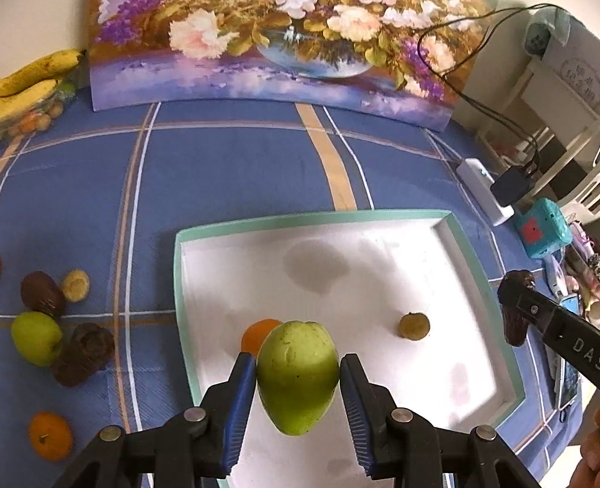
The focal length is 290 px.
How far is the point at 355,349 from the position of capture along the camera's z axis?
21.3 cm

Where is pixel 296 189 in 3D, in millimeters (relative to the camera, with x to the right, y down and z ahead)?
(-3, -54, 283)

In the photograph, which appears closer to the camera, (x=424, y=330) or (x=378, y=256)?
(x=424, y=330)

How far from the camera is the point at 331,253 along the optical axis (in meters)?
0.256

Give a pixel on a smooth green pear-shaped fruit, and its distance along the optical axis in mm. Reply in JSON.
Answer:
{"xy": [298, 376], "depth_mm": 102}

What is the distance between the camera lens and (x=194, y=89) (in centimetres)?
32.9

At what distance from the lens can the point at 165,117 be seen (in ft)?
1.003

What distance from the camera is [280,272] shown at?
0.232 meters

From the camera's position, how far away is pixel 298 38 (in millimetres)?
313

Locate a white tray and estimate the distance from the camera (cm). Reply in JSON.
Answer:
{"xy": [453, 255], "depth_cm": 29.9}

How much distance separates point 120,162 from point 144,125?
7.0 centimetres

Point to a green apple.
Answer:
[36,338]

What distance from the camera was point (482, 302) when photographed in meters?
0.263

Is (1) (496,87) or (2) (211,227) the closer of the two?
(2) (211,227)

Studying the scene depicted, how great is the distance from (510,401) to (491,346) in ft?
0.225

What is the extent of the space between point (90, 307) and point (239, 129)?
24.9 centimetres

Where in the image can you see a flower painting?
(290, 26)

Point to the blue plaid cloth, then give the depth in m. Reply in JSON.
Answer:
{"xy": [220, 166], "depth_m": 0.277}

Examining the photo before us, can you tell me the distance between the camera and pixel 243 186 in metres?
0.270

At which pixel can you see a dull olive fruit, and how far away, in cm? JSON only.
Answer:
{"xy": [414, 326], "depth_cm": 21.5}

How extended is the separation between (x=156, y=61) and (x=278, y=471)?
0.449 m

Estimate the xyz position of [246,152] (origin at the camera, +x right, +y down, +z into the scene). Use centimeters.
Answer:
(-5.7, -10.0, 29.7)

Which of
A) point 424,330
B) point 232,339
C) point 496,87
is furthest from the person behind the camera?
point 496,87
